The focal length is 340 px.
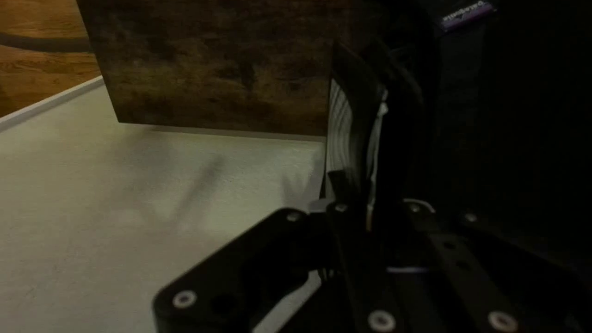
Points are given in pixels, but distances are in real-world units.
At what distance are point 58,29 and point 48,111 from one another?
2.902ft

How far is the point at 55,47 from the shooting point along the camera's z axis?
1.560 m

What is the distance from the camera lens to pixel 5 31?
1.576 m

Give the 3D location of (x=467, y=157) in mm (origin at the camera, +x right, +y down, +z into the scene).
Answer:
(122, -7, 244)

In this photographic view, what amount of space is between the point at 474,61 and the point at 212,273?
0.832 ft

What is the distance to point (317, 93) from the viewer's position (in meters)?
0.560

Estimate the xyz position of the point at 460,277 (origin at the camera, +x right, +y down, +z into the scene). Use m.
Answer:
(0.040, 0.027, 0.084)

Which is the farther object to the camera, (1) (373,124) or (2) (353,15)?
(2) (353,15)

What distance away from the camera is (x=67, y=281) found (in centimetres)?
39.4

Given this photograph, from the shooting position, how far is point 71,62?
158.3 centimetres

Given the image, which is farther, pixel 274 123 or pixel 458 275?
pixel 274 123

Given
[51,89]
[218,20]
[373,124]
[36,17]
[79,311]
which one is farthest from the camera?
[51,89]

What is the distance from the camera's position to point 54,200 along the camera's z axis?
53.4 centimetres

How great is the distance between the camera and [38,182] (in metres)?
0.584

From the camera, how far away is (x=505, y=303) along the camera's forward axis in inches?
2.95

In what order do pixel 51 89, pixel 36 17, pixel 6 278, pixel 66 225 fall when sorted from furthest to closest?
pixel 51 89
pixel 36 17
pixel 66 225
pixel 6 278

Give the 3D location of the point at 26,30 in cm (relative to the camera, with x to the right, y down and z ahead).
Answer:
(-123.8, -62.4, 154.8)

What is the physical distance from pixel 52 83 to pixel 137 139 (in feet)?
4.473

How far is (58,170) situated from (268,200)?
0.409 metres

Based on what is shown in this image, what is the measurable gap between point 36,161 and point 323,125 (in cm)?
55.2

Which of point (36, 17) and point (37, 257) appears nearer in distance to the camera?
point (37, 257)

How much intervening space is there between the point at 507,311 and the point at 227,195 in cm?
46.7

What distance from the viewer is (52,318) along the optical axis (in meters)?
0.353
